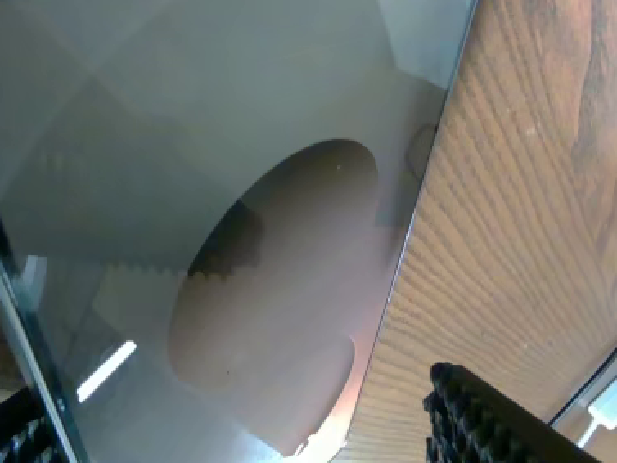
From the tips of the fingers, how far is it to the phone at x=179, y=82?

Estimated at 2.4 inches.

